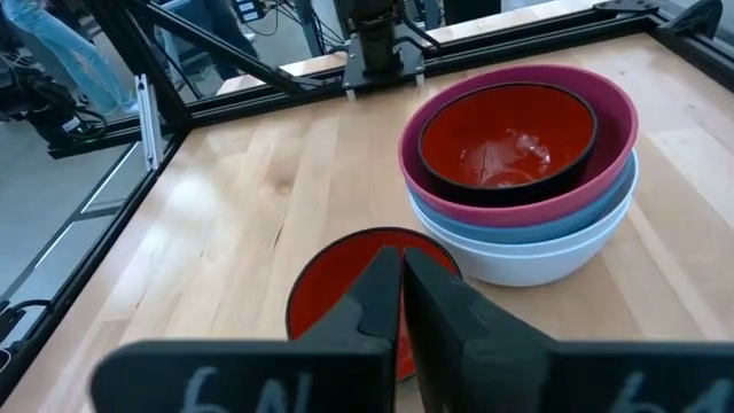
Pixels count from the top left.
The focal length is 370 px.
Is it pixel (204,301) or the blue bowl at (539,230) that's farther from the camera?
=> pixel (204,301)
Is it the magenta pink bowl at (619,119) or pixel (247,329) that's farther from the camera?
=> pixel (247,329)
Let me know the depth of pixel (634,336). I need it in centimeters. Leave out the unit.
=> 24.0
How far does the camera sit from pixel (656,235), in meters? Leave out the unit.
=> 0.290
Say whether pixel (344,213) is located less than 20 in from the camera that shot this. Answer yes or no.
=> Yes
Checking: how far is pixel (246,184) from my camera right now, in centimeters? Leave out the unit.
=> 49.1
